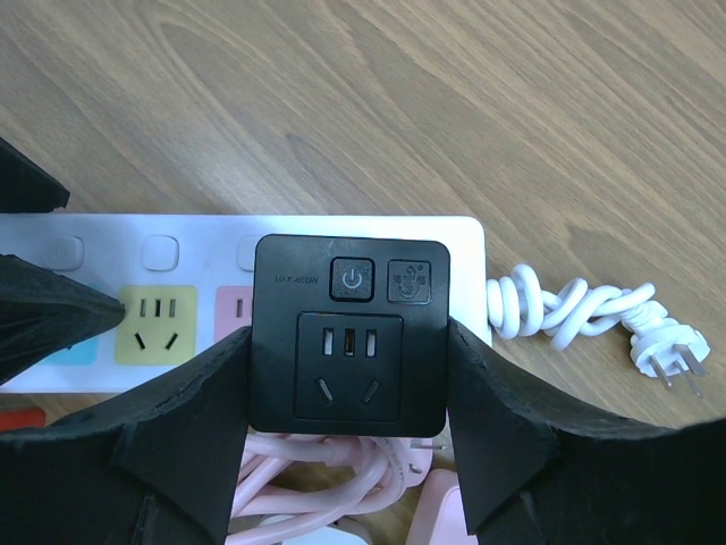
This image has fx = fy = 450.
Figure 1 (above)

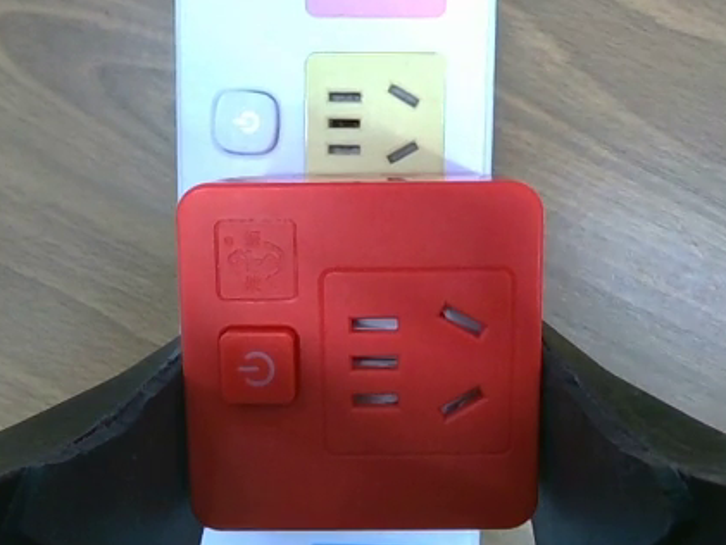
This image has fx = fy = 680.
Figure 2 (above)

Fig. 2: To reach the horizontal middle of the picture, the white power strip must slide right.
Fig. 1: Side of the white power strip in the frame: left.
